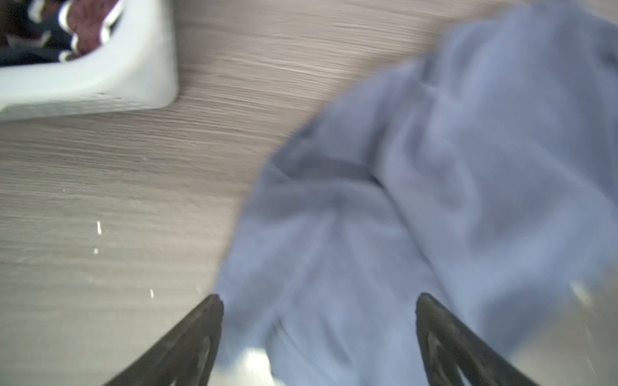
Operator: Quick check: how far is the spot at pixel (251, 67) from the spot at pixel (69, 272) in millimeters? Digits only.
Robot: 223
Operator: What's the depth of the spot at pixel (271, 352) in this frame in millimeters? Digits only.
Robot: 182
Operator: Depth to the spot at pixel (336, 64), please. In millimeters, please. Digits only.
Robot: 218
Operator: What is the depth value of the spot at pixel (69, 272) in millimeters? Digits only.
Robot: 174
